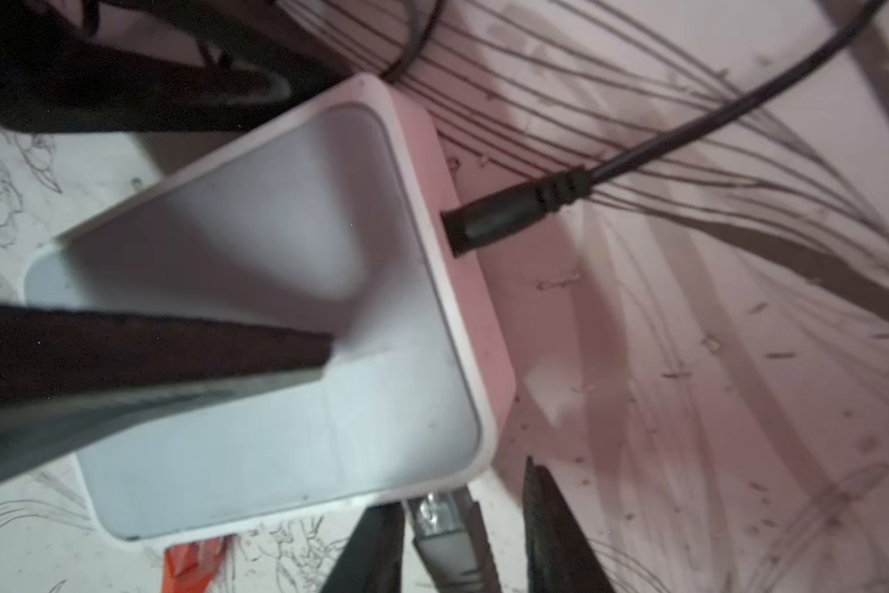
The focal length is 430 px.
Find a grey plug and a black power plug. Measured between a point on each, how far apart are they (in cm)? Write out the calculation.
Grey plug: pixel (458, 567), depth ≈ 8.7 cm
Black power plug: pixel (498, 215), depth ≈ 7.8 cm
Gap across the image ≈ 6.6 cm
Depth gap = 8.7 - 7.8 = 0.9 cm
Total distance = √(gap across the image² + depth gap²) = √(6.6² + 0.9²) = 6.7 cm
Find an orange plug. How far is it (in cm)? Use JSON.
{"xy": [187, 567], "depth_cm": 12.8}
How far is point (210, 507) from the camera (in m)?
0.09
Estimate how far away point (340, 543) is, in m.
0.12
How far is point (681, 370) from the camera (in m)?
0.09
